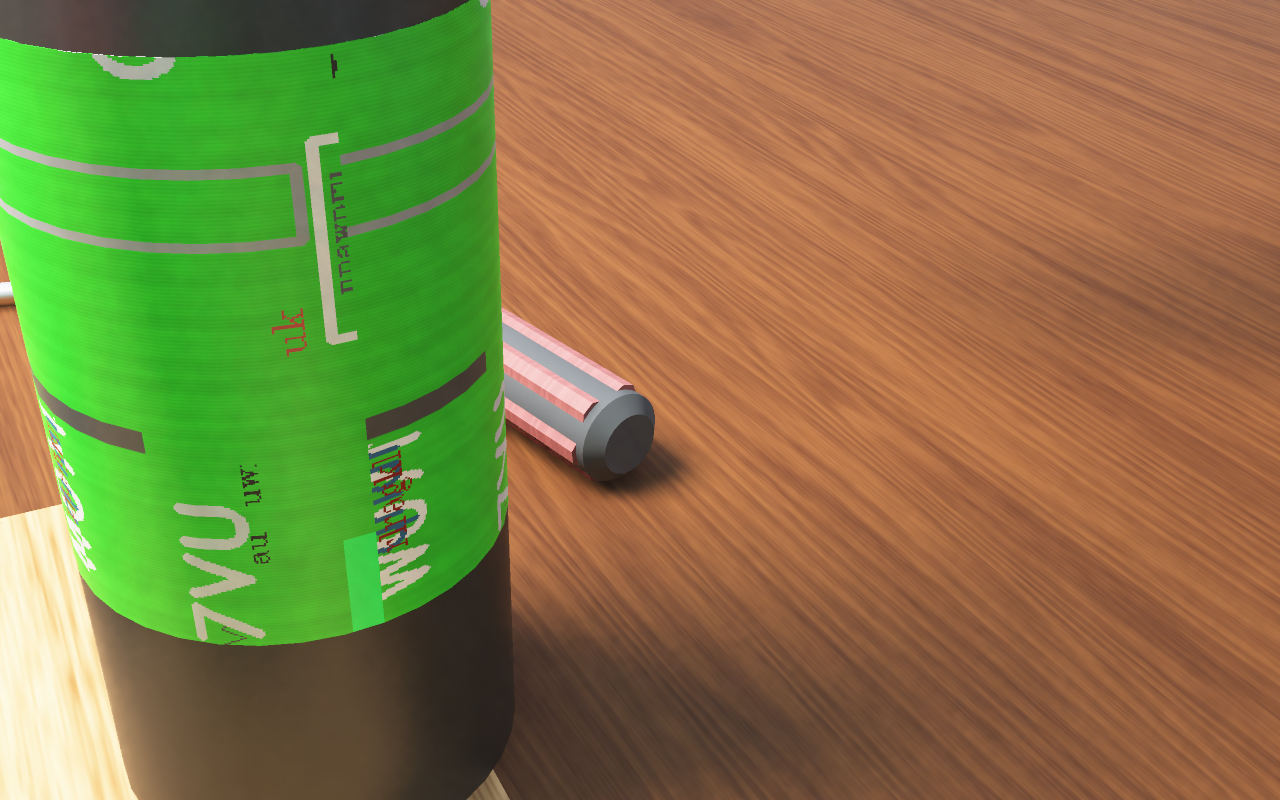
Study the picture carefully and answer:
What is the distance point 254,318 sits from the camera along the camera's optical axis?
15.6cm

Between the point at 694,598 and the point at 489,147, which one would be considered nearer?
the point at 489,147

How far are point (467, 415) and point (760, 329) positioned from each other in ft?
0.542

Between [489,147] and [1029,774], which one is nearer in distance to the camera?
[489,147]

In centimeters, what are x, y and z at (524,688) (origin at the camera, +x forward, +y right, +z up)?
(23.2, -1.9, -4.7)

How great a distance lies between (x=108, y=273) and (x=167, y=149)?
1.7 cm

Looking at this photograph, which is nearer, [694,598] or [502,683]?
[502,683]

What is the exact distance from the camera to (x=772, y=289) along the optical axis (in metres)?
0.355

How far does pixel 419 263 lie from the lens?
0.536ft

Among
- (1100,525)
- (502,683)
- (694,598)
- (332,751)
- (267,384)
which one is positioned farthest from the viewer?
(1100,525)

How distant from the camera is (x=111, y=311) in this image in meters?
0.156

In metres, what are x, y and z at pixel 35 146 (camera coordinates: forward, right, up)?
(0.149, -0.063, 0.026)

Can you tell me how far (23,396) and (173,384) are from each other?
0.545ft

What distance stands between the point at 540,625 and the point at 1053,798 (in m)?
0.087

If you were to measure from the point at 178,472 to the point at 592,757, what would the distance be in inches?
3.32

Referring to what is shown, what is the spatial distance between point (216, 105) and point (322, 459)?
44 millimetres

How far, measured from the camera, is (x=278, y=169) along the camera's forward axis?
5.83 inches

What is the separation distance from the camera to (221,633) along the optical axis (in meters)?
0.178

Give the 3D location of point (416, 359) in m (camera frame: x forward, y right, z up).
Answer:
(0.169, -0.026, 0.005)

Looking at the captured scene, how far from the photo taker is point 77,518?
7.11 inches

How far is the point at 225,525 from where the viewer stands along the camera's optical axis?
0.556ft

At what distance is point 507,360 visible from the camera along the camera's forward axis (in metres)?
0.287

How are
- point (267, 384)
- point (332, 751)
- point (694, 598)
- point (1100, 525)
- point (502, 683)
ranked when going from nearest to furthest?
1. point (267, 384)
2. point (332, 751)
3. point (502, 683)
4. point (694, 598)
5. point (1100, 525)
